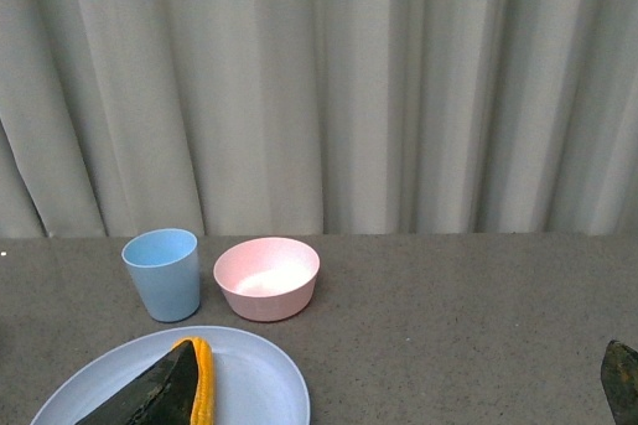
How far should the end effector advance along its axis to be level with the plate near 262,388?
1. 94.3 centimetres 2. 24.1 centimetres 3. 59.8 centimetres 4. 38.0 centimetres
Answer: 2.
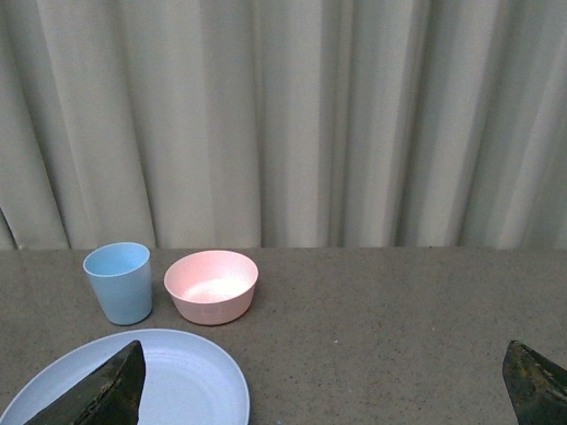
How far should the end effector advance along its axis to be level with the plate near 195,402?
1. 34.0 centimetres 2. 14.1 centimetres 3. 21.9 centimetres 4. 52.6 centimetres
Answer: 3.
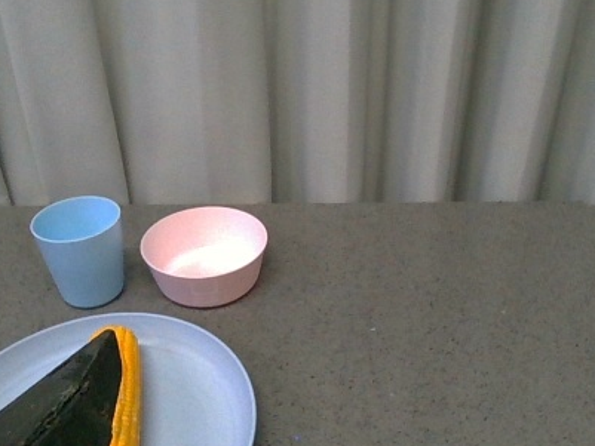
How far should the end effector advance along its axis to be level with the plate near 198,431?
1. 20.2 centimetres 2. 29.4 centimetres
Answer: 1.
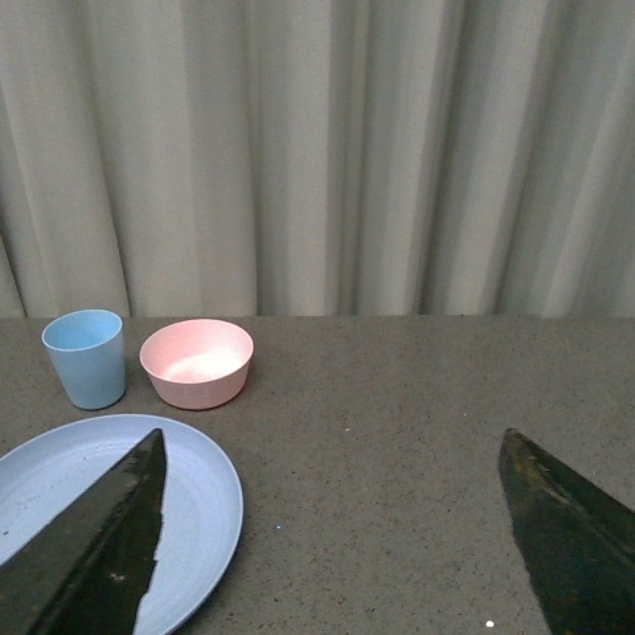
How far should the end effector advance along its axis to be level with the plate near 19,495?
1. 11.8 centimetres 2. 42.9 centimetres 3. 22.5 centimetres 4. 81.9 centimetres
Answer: 3.
